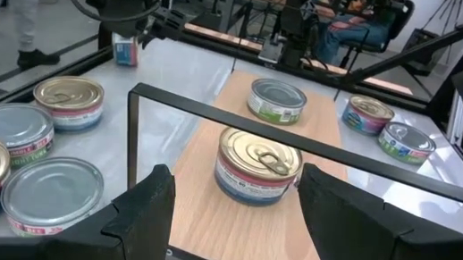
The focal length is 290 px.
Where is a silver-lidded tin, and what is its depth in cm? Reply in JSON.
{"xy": [52, 191], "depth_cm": 27.6}
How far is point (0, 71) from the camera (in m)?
2.335
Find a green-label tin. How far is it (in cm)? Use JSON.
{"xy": [406, 144], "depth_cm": 51.2}
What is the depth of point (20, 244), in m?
0.035
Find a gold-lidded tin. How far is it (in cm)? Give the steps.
Location: (258, 163)
Opposite edges: (217, 158), (292, 183)
Apparent size = √((292 − 217)² + (183 − 158)²) = 79 px
Actual size ≈ 7.8 cm
Depth = focal length × actual size / apparent size = 290 × 7.8 / 79 = 28.6 cm
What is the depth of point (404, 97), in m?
0.766
